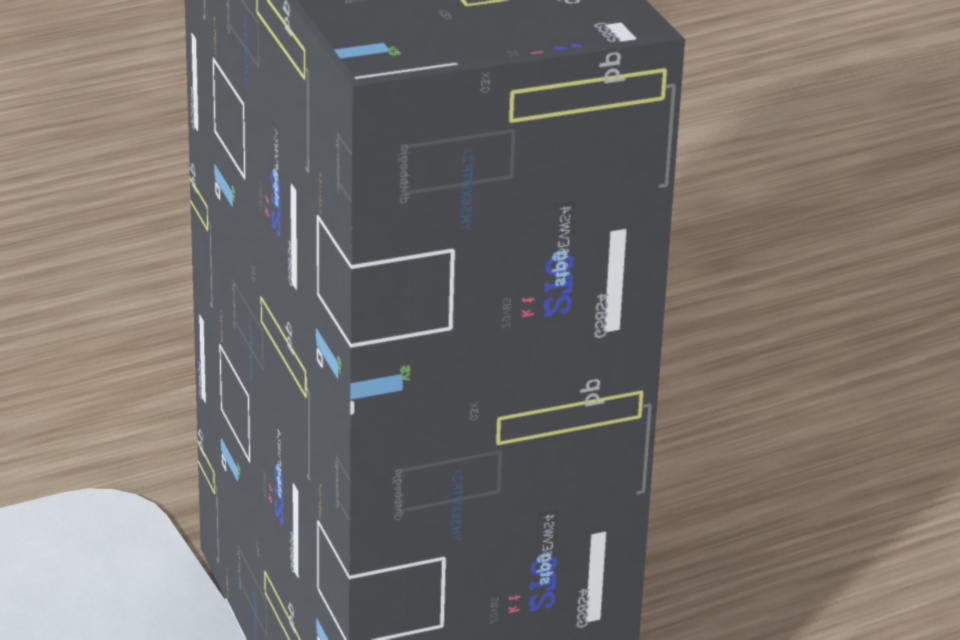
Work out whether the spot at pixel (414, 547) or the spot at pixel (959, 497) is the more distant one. The spot at pixel (959, 497)
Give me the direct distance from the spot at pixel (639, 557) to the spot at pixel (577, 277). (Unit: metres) ~0.063 m
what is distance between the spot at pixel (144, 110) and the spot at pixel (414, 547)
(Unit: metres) ~0.313 m
